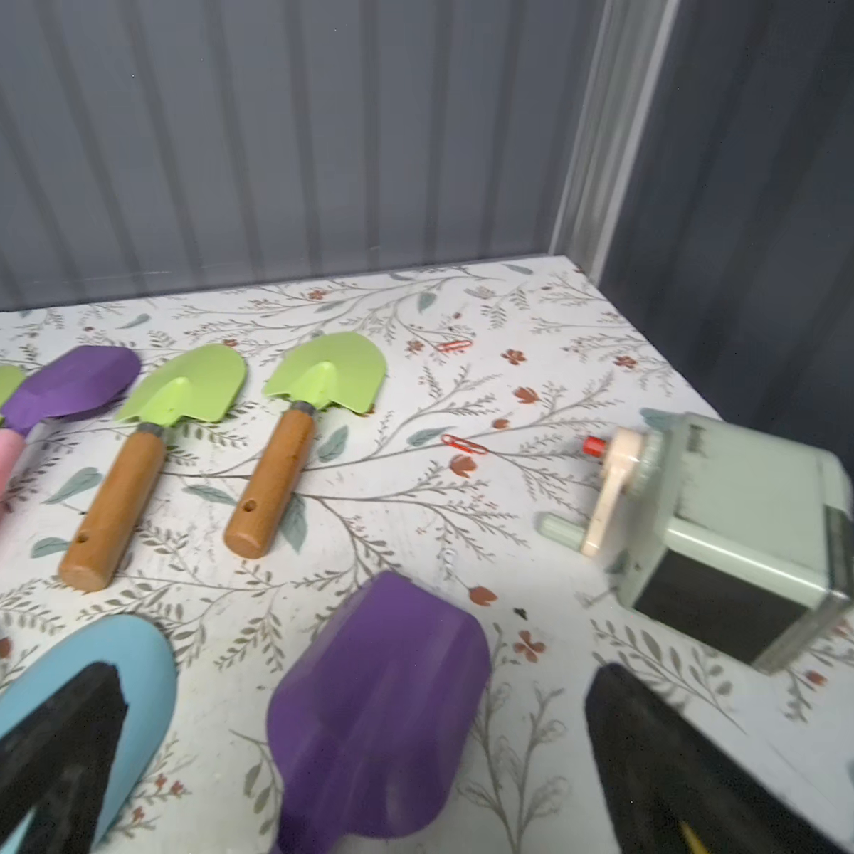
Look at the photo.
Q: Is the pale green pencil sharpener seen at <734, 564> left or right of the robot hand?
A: Right.
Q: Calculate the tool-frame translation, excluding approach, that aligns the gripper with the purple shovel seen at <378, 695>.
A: Right by 1 centimetre; down by 7 centimetres.
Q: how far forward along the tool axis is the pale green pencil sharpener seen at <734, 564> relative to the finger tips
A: 7 centimetres.
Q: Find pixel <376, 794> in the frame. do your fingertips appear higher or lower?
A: In the frame, the fingertips appear higher than pixel <376, 794>.
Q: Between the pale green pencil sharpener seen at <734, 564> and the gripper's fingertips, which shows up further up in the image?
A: The pale green pencil sharpener seen at <734, 564> is further up in the image.
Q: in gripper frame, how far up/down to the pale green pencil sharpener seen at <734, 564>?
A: Down by 3 centimetres.
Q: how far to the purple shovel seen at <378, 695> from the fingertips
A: 8 centimetres.
